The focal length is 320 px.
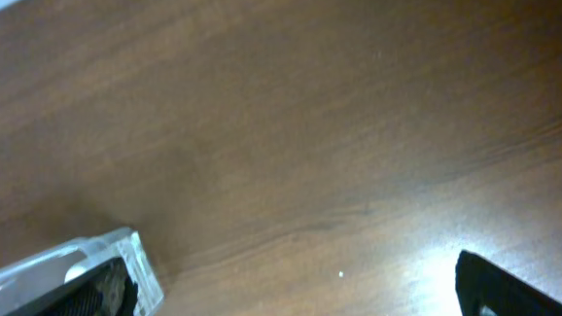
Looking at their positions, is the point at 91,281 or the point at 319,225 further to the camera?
the point at 319,225

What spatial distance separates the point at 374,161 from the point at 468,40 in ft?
0.578

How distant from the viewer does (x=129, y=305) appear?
0.302ft

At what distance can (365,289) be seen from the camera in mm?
388

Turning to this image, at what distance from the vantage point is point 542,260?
368 mm

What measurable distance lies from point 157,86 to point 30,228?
0.262m

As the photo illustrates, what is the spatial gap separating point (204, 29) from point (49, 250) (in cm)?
35.9

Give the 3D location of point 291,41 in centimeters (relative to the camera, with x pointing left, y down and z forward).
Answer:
(-1.3, -14.1, 38.1)

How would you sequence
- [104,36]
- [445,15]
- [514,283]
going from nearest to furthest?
[514,283]
[445,15]
[104,36]

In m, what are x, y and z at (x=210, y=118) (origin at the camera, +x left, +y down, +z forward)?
(0.088, -0.050, 0.394)

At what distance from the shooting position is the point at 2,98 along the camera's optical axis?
416mm

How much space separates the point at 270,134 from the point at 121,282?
12.15 inches

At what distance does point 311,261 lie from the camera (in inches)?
15.41

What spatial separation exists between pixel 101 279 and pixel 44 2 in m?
0.478

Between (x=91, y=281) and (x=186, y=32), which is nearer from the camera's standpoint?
(x=91, y=281)

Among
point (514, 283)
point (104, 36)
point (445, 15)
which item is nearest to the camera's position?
point (514, 283)

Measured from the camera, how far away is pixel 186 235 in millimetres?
403

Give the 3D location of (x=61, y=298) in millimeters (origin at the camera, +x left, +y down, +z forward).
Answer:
(47, 30, 67)

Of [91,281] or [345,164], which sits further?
[345,164]

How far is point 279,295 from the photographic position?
1.302ft

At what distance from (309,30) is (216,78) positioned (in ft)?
0.417

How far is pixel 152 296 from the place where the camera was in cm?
38.8

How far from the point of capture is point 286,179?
1.276 feet
